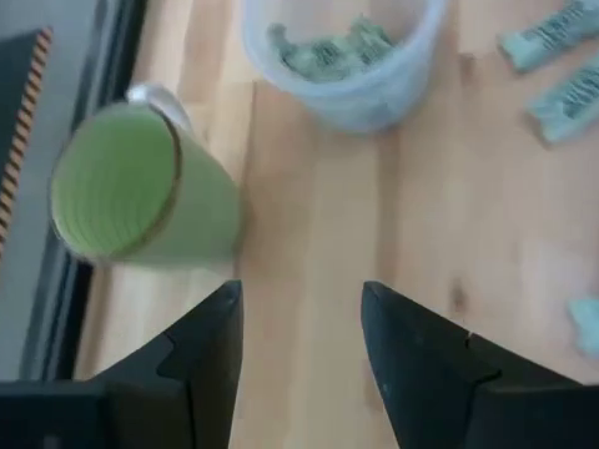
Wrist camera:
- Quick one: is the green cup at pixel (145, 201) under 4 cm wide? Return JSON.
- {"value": false}
